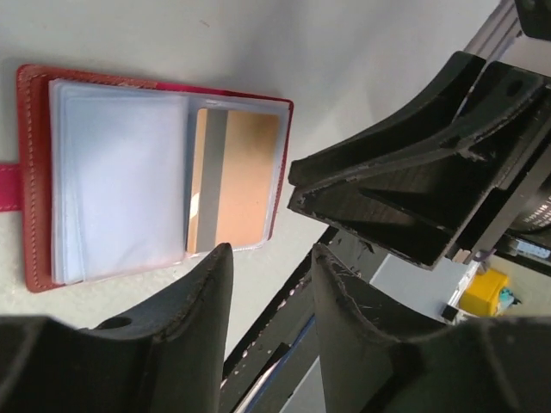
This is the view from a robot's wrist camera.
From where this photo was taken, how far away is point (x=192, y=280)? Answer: 4.0 inches
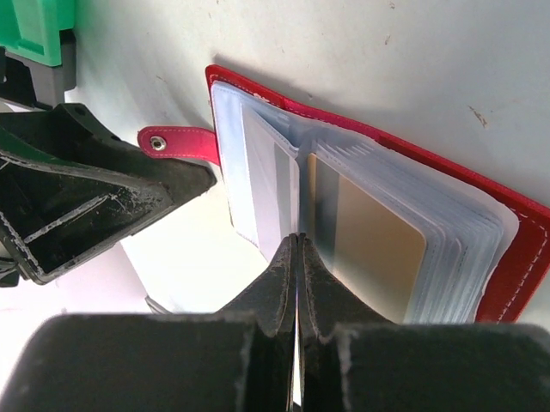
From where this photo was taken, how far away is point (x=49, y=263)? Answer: 8.0 inches
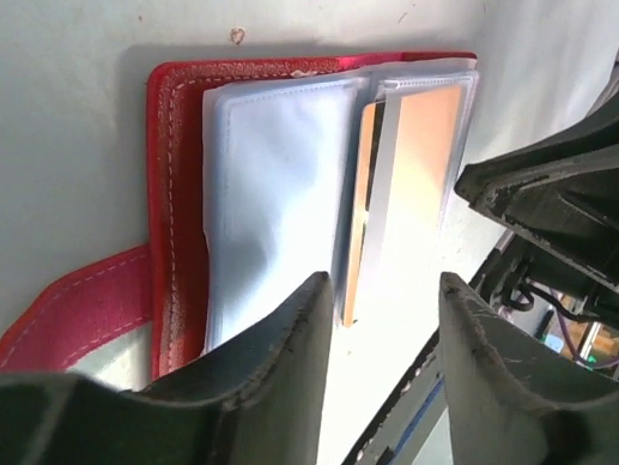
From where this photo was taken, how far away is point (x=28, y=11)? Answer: 3.5 inches
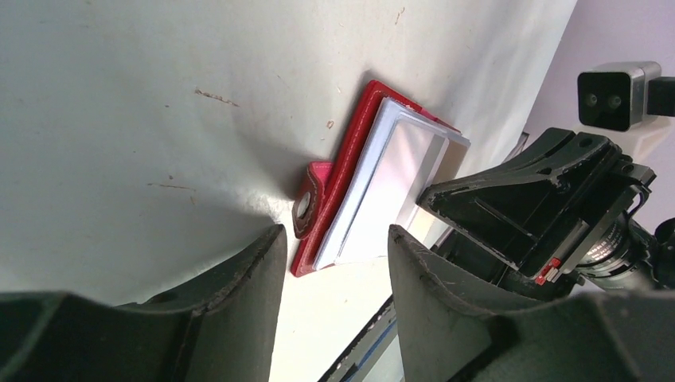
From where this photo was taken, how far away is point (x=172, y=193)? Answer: 3.9 inches
